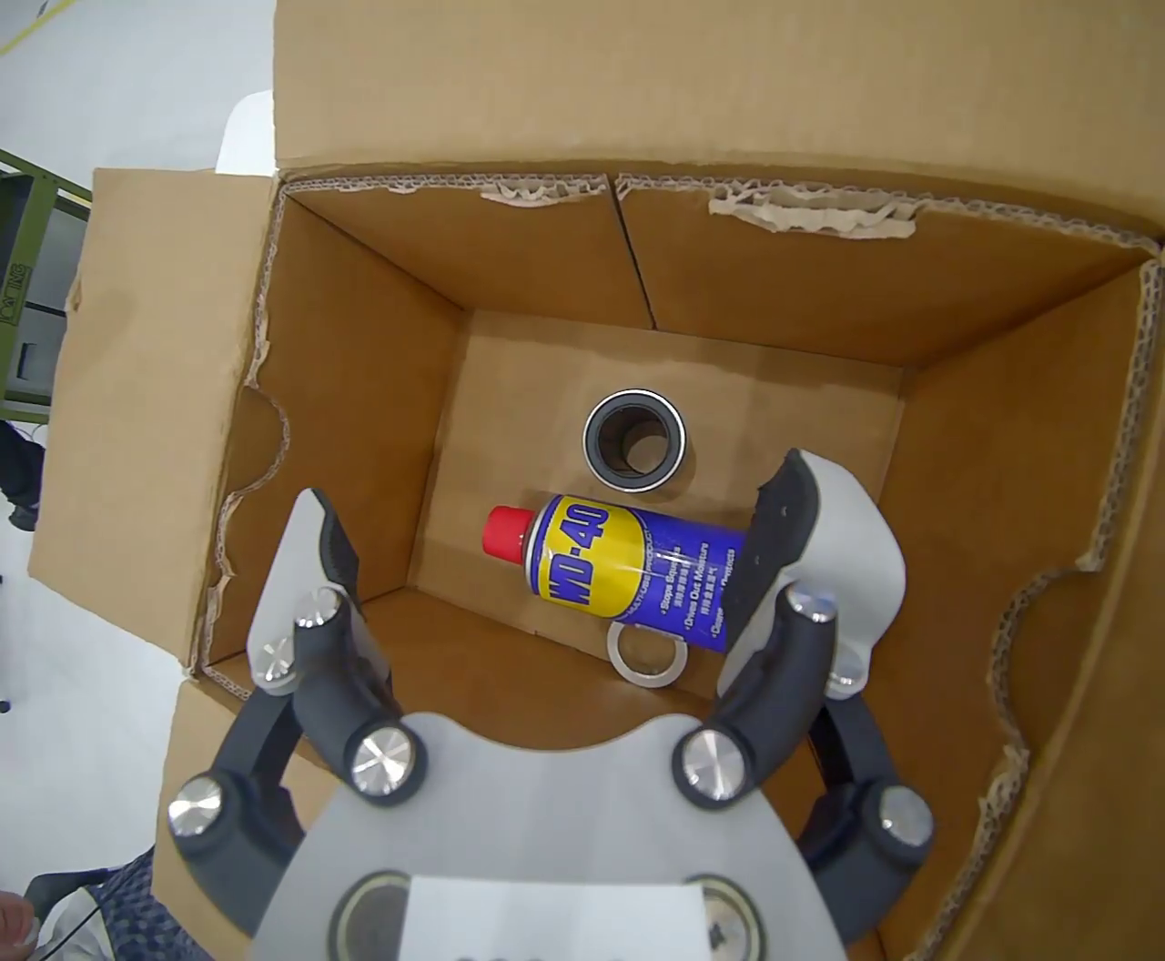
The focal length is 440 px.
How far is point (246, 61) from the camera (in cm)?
136.0
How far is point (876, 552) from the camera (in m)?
0.08
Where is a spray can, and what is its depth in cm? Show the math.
Position in the image: (629, 565)
Endpoints: (598, 616), (622, 507)
Size in the image = sqrt((622 - 598)^2 + (616 - 507)^2) = 112 px
Real size ≈ 6.0 cm
Distance = focal length * real size / size in the image = 440 * 6.0 / 112 = 23.6 cm
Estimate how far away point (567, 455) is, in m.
0.30
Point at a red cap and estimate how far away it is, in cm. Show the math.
Position in the image: (503, 539)
Endpoints: (500, 558), (512, 507)
Size in the image = sqrt((512 - 500)^2 + (558 - 507)^2) = 52 px
Real size ≈ 3.1 cm
Distance = focal length * real size / size in the image = 440 * 3.1 / 52 = 26.2 cm
